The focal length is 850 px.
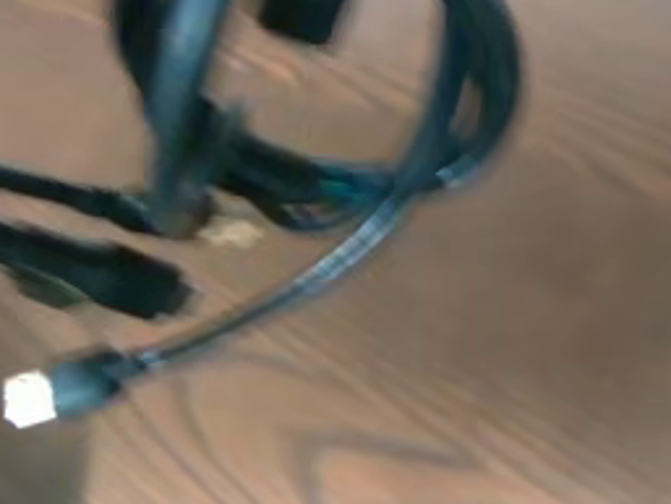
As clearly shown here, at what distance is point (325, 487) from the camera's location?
45.1 cm

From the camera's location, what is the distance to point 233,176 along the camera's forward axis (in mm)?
171

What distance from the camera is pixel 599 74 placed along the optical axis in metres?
0.532

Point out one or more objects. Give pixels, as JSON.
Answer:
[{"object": "cables", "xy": [325, 45]}, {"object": "light-tipped plug", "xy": [37, 395]}]

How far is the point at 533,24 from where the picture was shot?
583mm

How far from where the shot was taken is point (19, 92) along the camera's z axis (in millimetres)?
806

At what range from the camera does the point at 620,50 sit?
0.536m

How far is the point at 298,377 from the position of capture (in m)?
0.499

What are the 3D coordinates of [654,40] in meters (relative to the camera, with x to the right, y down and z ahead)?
(0.203, -0.135, 0.528)

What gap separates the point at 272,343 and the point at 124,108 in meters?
0.294

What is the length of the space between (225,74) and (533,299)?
0.344m

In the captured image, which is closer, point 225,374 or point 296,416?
point 296,416

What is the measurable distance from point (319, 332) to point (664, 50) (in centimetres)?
27.8

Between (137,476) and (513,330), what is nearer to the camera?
(513,330)

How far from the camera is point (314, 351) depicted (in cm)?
50.6

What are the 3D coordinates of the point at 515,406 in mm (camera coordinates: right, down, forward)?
(94, 80, 428)

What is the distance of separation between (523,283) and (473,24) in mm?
312

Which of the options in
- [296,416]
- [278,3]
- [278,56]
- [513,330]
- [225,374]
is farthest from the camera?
[278,56]
